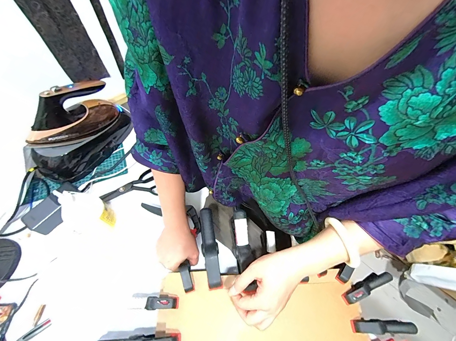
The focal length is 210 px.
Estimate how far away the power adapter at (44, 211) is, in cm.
56.3
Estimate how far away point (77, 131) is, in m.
0.56
